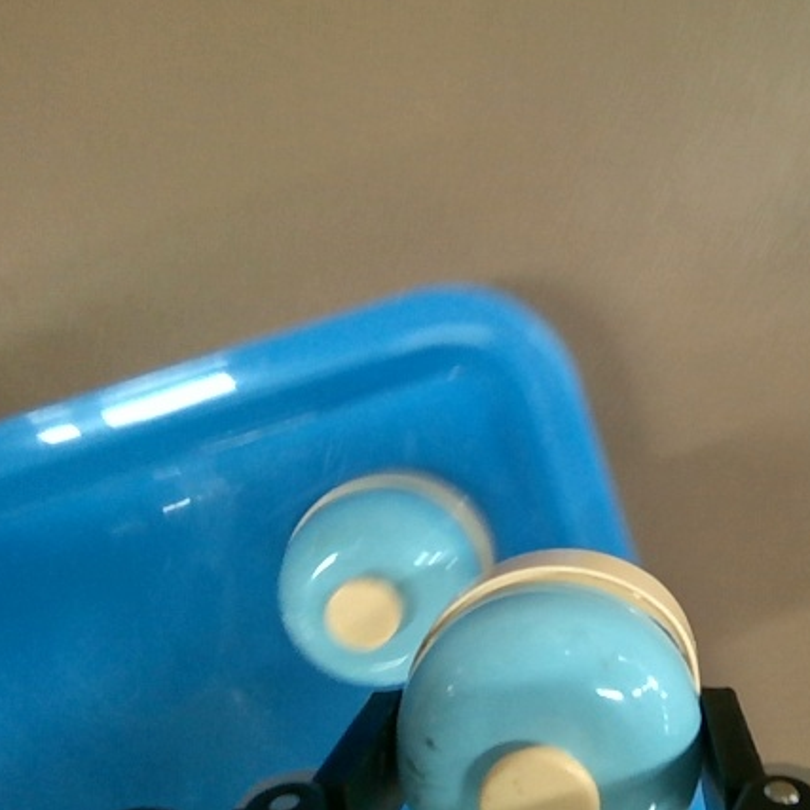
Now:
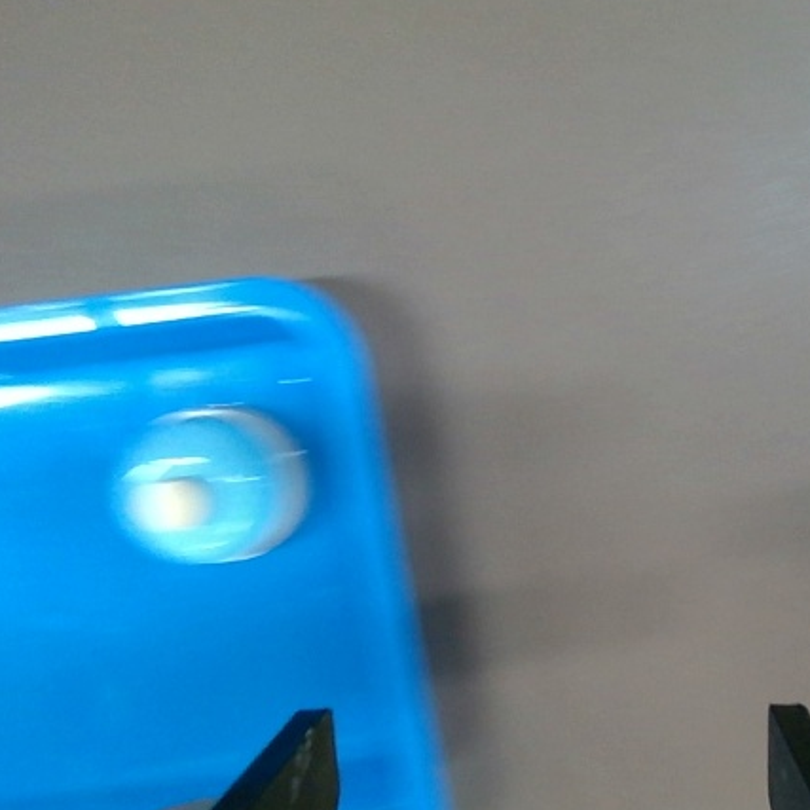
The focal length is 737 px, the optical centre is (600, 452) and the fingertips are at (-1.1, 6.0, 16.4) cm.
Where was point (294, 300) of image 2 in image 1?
[478, 307]
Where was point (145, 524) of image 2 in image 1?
[331, 644]
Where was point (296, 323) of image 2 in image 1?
[481, 340]
